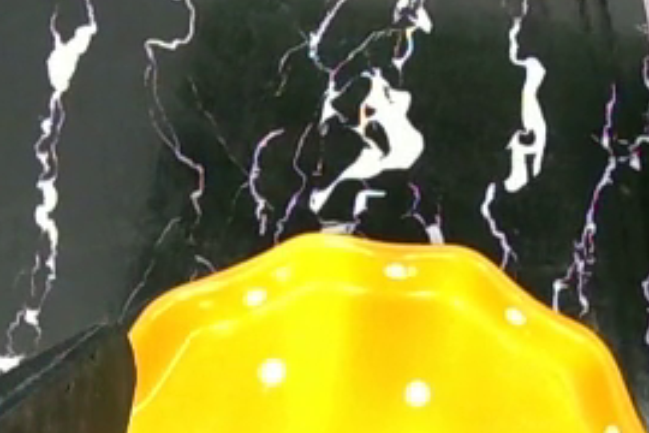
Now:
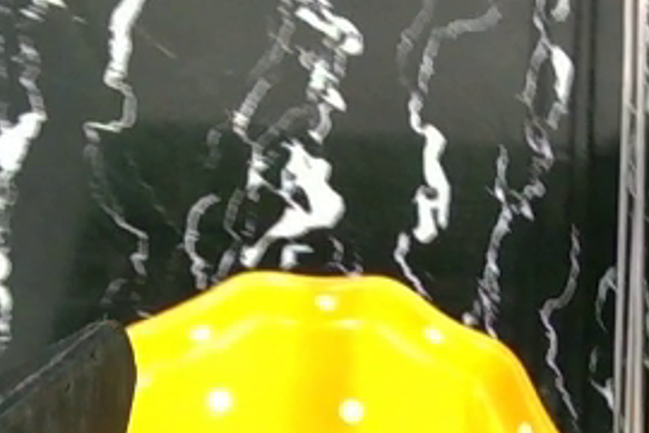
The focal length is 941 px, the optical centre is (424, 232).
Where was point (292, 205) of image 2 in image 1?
[368, 144]
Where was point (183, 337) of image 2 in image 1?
[235, 301]
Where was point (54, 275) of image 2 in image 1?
[106, 209]
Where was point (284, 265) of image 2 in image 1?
[357, 214]
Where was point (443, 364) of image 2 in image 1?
[523, 349]
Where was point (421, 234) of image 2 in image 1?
[513, 185]
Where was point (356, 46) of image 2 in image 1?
out of view
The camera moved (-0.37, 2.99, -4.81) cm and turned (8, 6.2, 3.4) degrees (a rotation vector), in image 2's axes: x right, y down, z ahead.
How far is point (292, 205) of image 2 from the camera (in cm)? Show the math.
Match in image 1: (368, 144)
Lens distortion: small
With the camera's turn undone = (368, 144) rotated by (-8, -6.2, -3.4) degrees = (264, 282)
Shift in y = 282 - 205 = 77 px
Pixels from centre = 282 - 232 = 50 px
Depth = (focal length × move down - pixels from centre × move ahead) / shift = (941 × 2.99 - 50 × (-4.81)) / 77 = (2813.59 - (-240.5)) / 77 = 3054.09 / 77 = 39.7 cm
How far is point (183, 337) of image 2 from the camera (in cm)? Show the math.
Match in image 1: (235, 301)
Lens distortion: small
With the camera's turn undone = (235, 301) rotated by (-8, -6.2, -3.4) degrees = (130, 454)
Shift in y = 454 - 337 = 117 px
Pixels from centre = 454 - 232 = 222 px
Depth = (focal length × move down - pixels from centre × move ahead) / shift = (941 × 2.99 - 222 × (-4.81)) / 117 = (2813.59 - (-1067.82)) / 117 = 3881.41 / 117 = 33.2 cm
